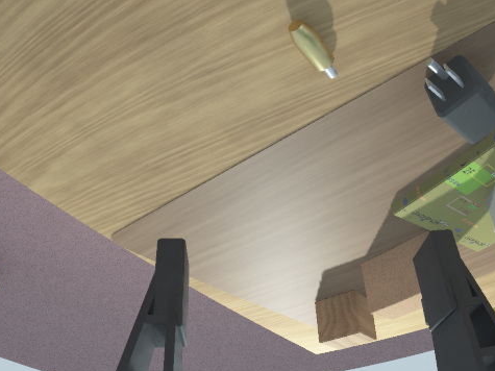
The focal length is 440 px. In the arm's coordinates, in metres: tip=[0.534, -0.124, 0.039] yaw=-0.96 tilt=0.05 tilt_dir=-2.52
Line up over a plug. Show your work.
Plug: pixel (312, 47)
Spot straight below the gripper: (273, 25)
Gap right in the image ≈ 0.017 m
Gap up in the image ≈ -0.005 m
Image right, in the arm's axes = (cos(yaw), sin(yaw)) = (cos(-0.96), sin(-0.96)) = (0.574, -0.819)
Image up, in the arm's axes = (-sin(yaw), cos(yaw)) = (0.819, 0.574)
Move = gap right × image right + gap up × image up = 0.017 × (0.574, -0.819) + (-0.005) × (0.819, 0.574) = (0.006, -0.017) m
Target = tip + move = (0.534, -0.124) + (0.006, -0.017) = (0.540, -0.141) m
Length of the move = √(0.006² + (-0.017)²) = 0.018 m
Lined up to begin with (within 0.02 m)? 0.018 < 0.02, so yes
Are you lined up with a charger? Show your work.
Charger: pixel (464, 99)
Spot straight below the gripper: (273, 25)
Gap right in the image ≈ 0.098 m
Gap up in the image ≈ -0.019 m
Image right, in the arm's axes = (cos(yaw), sin(yaw)) = (cos(-0.96), sin(-0.96)) = (0.574, -0.819)
Image up, in the arm's axes = (-sin(yaw), cos(yaw)) = (0.819, 0.574)
Move = gap right × image right + gap up × image up = 0.098 × (0.574, -0.819) + (-0.019) × (0.819, 0.574) = (0.041, -0.091) m
Target = tip + move = (0.534, -0.124) + (0.041, -0.091) = (0.575, -0.215) m
Length of the move = √(0.041² + (-0.091)²) = 0.100 m
Lined up (within 0.02 m)? 0.100 ≥ 0.02, so no
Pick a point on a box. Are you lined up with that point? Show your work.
Box: pixel (394, 280)
Spot straight below the gripper: (273, 25)
Gap right in the image ≈ 0.129 m
Gap up in the image ≈ -0.237 m
Image right, in the arm's axes = (cos(yaw), sin(yaw)) = (cos(-0.96), sin(-0.96)) = (0.574, -0.819)
Image up, in the arm's axes = (-sin(yaw), cos(yaw)) = (0.819, 0.574)
Move = gap right × image right + gap up × image up = 0.129 × (0.574, -0.819) + (-0.237) × (0.819, 0.574) = (-0.120, -0.242) m
Target = tip + move = (0.534, -0.124) + (-0.120, -0.242) = (0.414, -0.366) m
Length of the move = √((-0.120)² + (-0.242)²) = 0.270 m
Lined up (within 0.02 m)? 0.270 ≥ 0.02, so no
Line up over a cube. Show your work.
Cube: pixel (345, 320)
Spot straight below the gripper: (273, 25)
Gap right in the image ≈ 0.107 m
Gap up in the image ≈ -0.337 m
Image right, in the arm's axes = (cos(yaw), sin(yaw)) = (cos(-0.96), sin(-0.96)) = (0.574, -0.819)
Image up, in the arm's axes = (-sin(yaw), cos(yaw)) = (0.819, 0.574)
Move = gap right × image right + gap up × image up = 0.107 × (0.574, -0.819) + (-0.337) × (0.819, 0.574) = (-0.215, -0.281) m
Target = tip + move = (0.534, -0.124) + (-0.215, -0.281) = (0.319, -0.405) m
Length of the move = √((-0.215)² + (-0.281)²) = 0.354 m
Lined up to begin with (within 0.02 m)? 0.354 ≥ 0.02, so no
